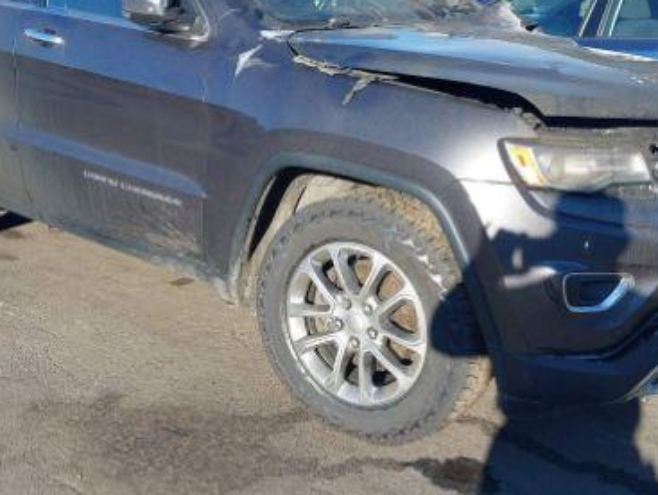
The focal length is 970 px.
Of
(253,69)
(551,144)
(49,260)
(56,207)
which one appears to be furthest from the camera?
(49,260)

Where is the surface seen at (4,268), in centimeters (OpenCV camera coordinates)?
(-171, 11, 507)

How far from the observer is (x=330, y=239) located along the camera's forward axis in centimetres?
325

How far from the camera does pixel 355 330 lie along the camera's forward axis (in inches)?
131

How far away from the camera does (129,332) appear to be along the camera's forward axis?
429 cm

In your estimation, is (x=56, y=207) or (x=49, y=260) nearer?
(x=56, y=207)

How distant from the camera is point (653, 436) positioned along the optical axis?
137 inches

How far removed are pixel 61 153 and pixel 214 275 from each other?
0.95 meters

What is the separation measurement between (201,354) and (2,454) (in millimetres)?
1016

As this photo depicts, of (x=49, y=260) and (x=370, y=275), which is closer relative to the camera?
(x=370, y=275)

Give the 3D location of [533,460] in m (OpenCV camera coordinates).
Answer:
(0.69, 0.71, 3.33)

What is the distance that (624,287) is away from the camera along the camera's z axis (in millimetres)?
2913

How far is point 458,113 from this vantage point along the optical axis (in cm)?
296

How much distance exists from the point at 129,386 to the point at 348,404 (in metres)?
0.93

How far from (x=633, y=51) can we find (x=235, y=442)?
12.7 ft

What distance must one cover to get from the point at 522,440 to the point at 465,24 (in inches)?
68.5

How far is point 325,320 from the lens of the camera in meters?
3.43

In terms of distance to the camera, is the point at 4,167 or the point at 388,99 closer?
the point at 388,99

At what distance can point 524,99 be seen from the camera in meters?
2.89

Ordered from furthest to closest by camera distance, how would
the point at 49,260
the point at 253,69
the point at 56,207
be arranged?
the point at 49,260
the point at 56,207
the point at 253,69

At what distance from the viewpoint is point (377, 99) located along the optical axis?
3.12 m

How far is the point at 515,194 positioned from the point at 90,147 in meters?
1.93

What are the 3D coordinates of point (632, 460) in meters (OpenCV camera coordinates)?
(1.02, 0.71, 3.32)
